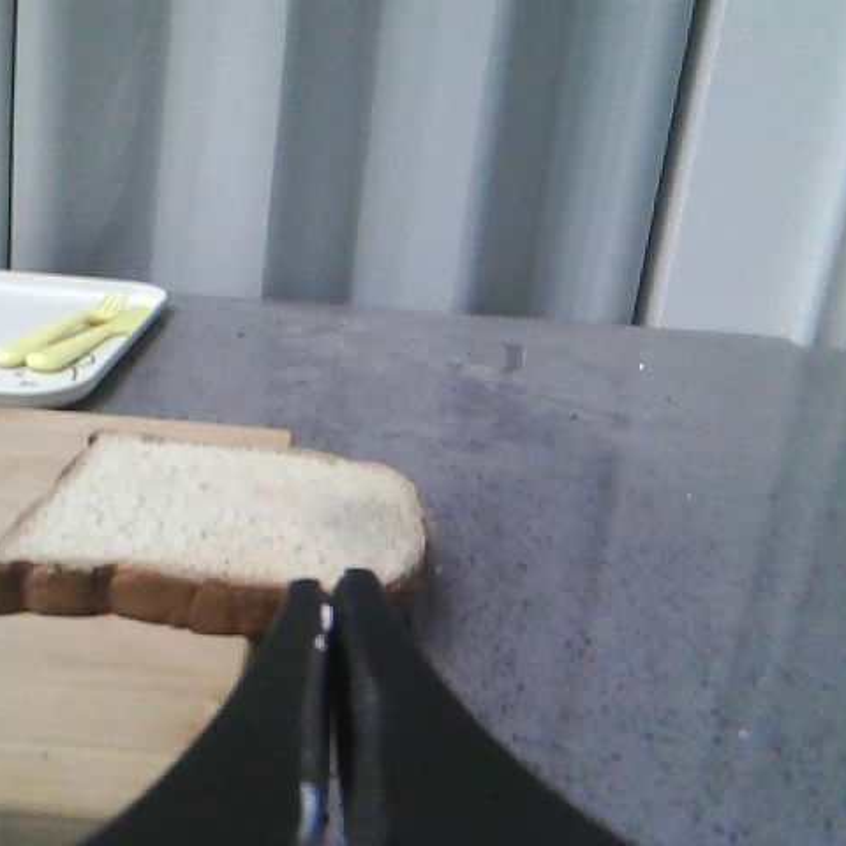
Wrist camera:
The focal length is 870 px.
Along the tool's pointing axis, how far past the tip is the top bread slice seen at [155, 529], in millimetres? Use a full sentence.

Counting only the direction the gripper points, the top bread slice seen at [155, 529] is ahead of the jaw tips by 160 millimetres.

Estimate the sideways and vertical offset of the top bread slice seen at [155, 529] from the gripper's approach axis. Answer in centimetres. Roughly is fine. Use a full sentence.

The in-plane displacement from the gripper axis to the top bread slice seen at [155, 529] amounts to 6 centimetres left and 7 centimetres down.

